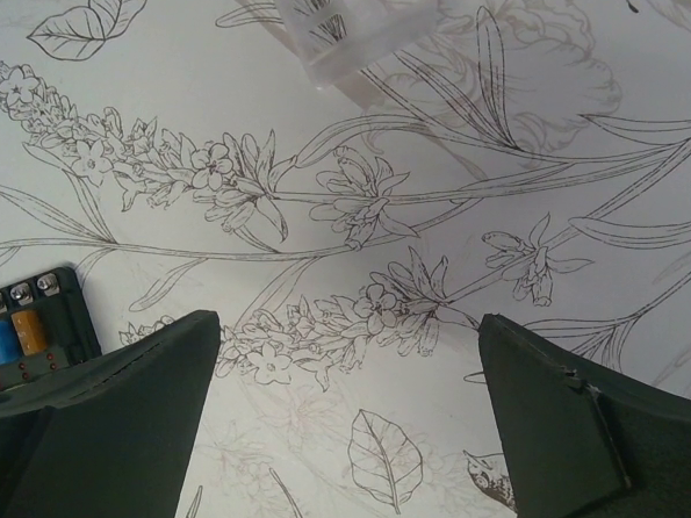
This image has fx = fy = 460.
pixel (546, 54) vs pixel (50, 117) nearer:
pixel (546, 54)
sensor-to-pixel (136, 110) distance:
22.0 centimetres
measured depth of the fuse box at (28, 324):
20.0 centimetres
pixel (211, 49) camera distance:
21.4 centimetres
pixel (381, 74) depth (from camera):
20.3 centimetres
